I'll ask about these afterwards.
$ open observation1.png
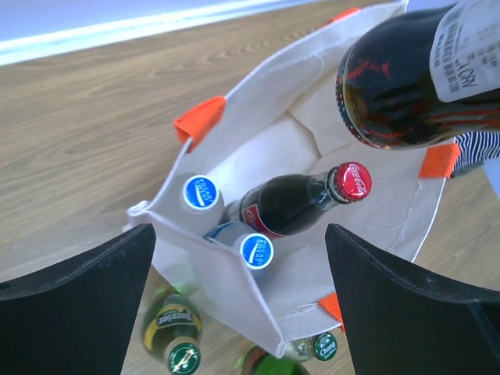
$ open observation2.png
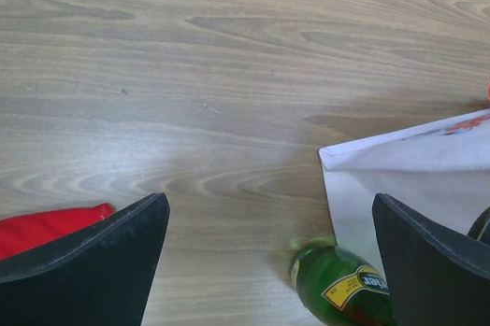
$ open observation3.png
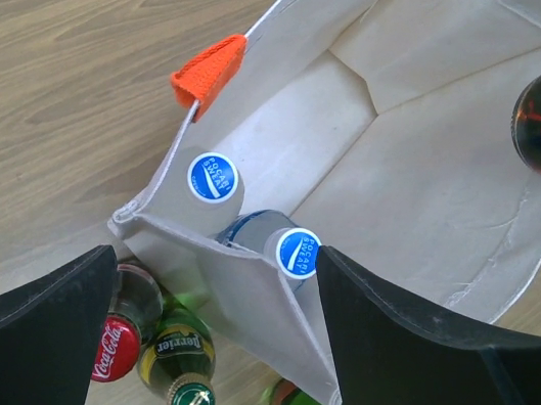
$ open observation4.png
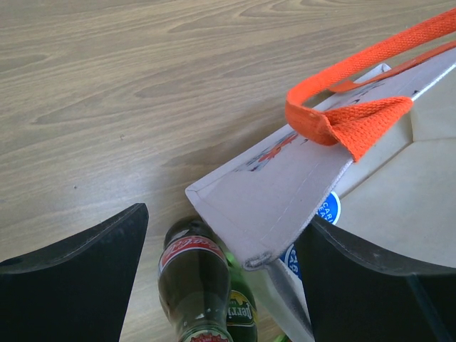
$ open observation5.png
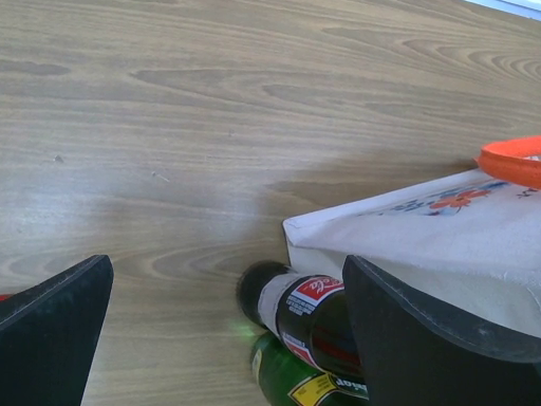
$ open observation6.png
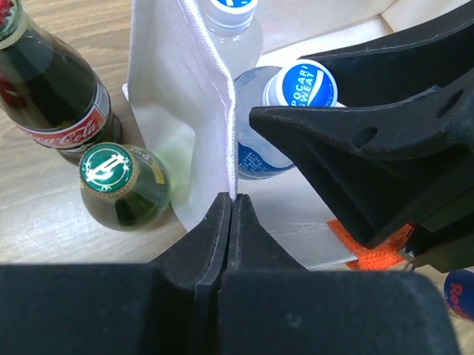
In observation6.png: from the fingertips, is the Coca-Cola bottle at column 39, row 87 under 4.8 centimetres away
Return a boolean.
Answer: false
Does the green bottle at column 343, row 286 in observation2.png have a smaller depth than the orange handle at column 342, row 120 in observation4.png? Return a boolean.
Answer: false
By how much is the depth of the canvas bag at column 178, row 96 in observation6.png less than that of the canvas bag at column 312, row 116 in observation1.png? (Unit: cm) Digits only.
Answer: 27.1
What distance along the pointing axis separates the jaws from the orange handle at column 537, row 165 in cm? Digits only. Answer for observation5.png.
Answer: 9.2
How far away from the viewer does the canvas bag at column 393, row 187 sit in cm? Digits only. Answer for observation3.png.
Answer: 38.1
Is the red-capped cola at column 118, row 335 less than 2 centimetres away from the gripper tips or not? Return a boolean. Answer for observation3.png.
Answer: false
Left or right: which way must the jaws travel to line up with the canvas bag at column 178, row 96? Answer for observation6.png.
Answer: left
